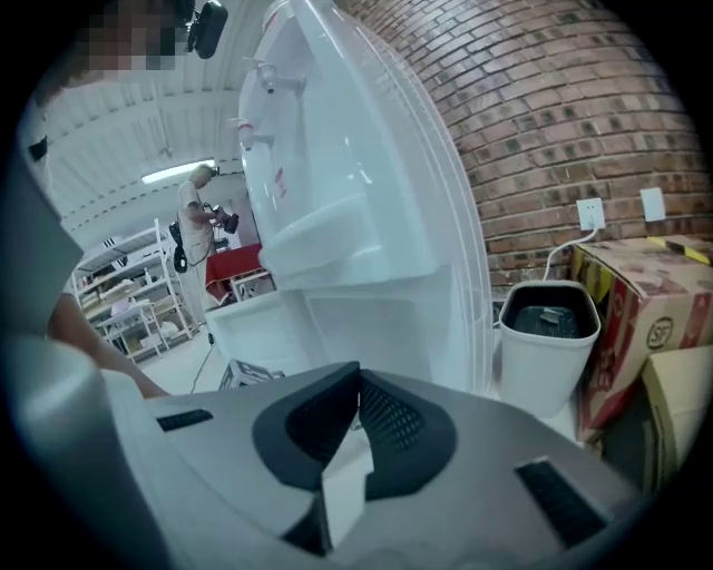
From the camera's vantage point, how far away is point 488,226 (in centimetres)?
46.1

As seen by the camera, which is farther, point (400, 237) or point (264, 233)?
point (264, 233)

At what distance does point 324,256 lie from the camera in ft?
0.446

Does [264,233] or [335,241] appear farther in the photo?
[264,233]

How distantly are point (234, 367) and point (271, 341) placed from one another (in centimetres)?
20.0

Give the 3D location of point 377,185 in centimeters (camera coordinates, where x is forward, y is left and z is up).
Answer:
(9.4, -1.1, 6.0)

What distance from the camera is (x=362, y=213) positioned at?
0.103 meters

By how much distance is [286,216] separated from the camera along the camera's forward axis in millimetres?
230

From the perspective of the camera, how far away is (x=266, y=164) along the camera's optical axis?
0.217m

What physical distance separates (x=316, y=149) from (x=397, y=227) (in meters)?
0.124

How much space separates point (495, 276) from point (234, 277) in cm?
152.4

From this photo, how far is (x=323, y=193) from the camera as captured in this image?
0.154 meters

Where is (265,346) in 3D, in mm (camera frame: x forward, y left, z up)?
(360, 224, -151)

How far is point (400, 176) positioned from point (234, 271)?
137.5 cm

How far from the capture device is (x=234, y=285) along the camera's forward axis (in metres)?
1.096

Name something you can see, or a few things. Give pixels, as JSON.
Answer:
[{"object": "white bin", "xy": [545, 345]}, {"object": "brick wall", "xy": [534, 111]}]

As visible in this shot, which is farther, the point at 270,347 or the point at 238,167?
the point at 238,167

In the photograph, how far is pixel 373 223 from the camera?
0.103m
